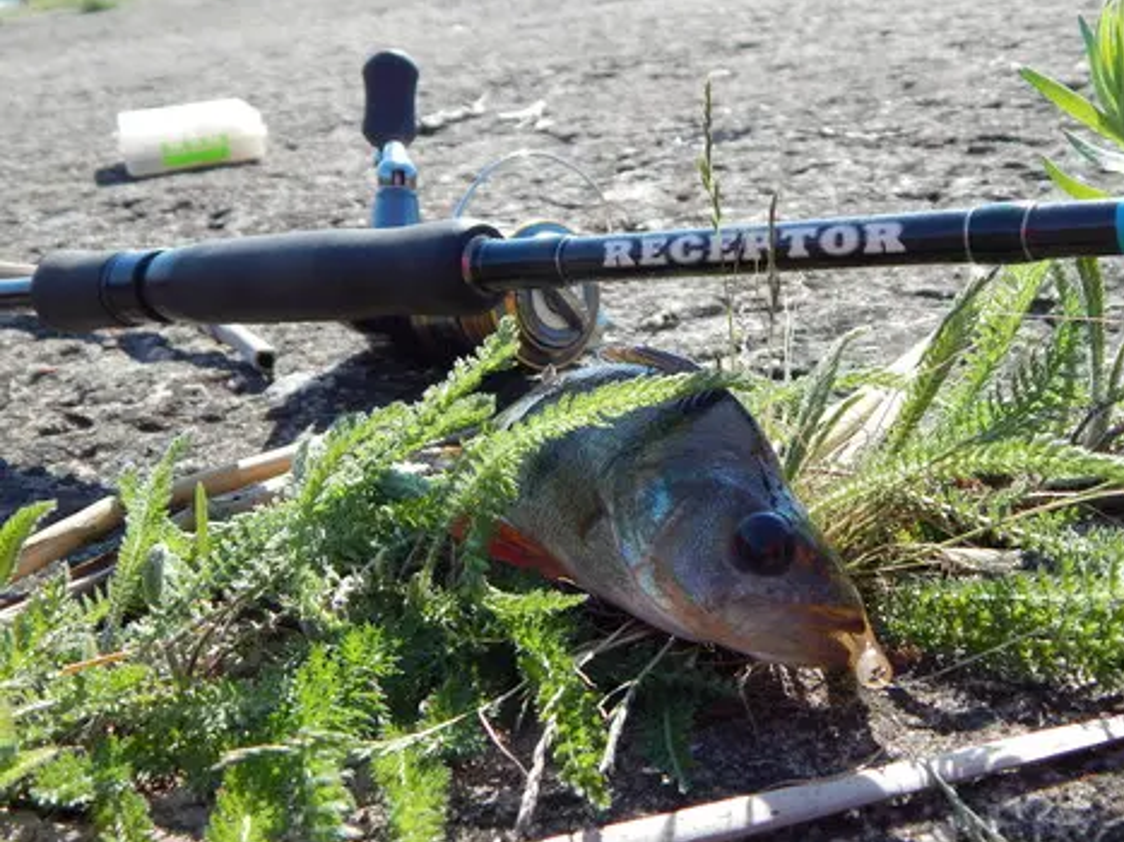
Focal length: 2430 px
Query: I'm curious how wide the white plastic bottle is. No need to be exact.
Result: 3 cm
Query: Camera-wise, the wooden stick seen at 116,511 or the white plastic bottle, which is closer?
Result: The wooden stick
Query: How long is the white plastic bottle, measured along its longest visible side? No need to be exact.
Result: 8 cm
